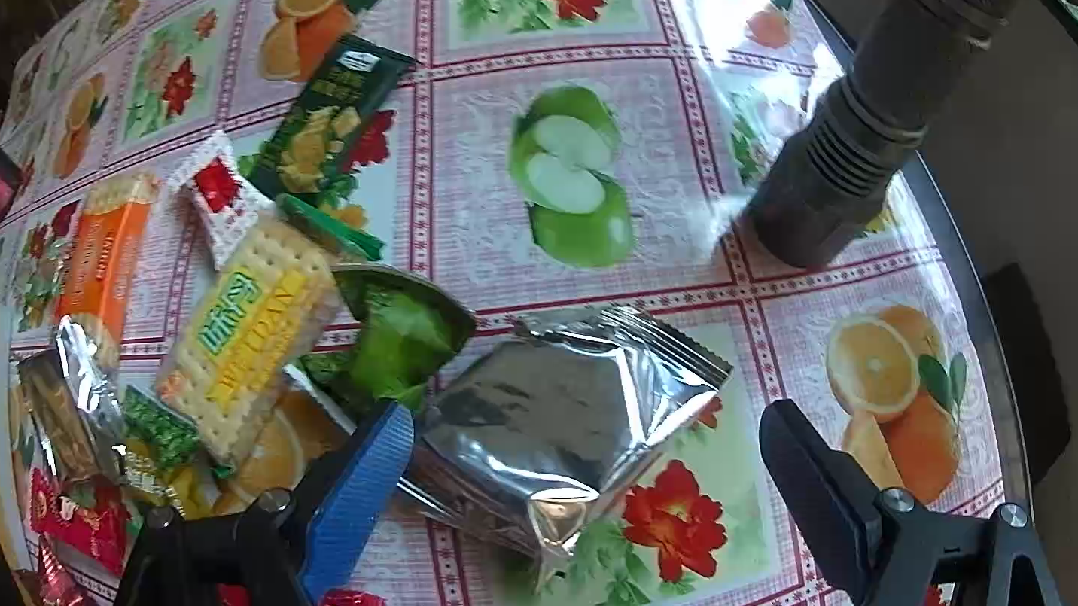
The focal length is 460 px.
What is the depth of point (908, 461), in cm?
14.3
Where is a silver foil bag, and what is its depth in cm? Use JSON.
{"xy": [541, 435], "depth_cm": 12.2}
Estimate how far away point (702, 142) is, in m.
0.20
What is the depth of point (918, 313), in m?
0.17
